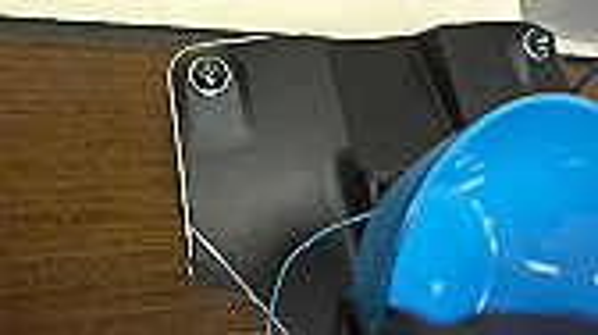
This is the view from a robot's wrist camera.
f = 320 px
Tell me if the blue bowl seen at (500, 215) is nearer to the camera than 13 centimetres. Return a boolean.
False
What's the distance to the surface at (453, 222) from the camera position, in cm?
18.7 centimetres.
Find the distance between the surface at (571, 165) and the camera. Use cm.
16.7 centimetres.
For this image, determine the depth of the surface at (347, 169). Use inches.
17.1 inches.
